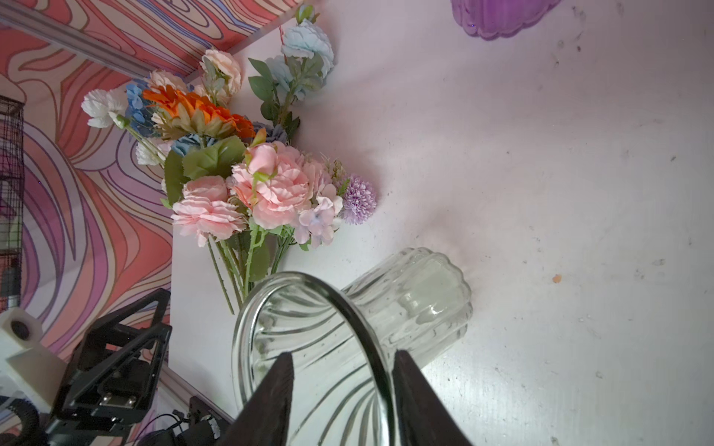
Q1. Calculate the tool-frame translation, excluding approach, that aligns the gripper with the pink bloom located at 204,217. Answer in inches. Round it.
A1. The gripper should go 5 in to the left and 1 in down.

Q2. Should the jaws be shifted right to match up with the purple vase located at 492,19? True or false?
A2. True.

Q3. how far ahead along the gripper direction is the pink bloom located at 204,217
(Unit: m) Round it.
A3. The pink bloom located at 204,217 is 0.17 m ahead.

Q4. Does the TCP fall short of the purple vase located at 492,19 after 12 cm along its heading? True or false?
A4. True.

